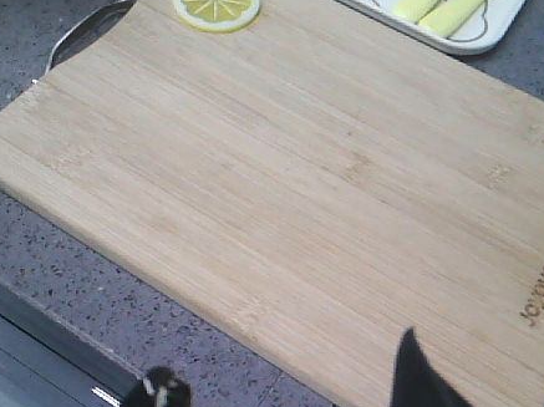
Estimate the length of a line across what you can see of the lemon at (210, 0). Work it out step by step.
Actual size ≈ 5.7 cm
Edge pixels: (173, 0), (259, 0)
Size in the image = 259 - 173 = 86 px
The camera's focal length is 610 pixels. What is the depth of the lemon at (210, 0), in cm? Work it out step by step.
Depth = focal length * actual size / size in the image = 610 * 5.7 / 86 = 40.4 cm
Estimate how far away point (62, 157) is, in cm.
34.0
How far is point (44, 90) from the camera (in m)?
0.361
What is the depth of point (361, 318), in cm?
30.7
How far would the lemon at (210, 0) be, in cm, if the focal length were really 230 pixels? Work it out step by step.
Depth = focal length * actual size / size in the image = 230 * 5.7 / 86 = 15.2 cm
